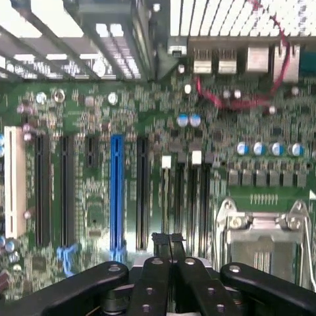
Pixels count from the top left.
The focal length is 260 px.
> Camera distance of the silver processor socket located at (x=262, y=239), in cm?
20.3 centimeters.
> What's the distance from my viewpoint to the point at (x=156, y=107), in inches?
8.1 inches.
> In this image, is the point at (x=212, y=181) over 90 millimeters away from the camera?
Yes.
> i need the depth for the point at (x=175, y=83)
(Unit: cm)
20.5 centimeters.
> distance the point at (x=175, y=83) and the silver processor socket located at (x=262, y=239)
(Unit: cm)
14.1 centimeters.
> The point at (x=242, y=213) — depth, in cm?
20.2 centimeters.
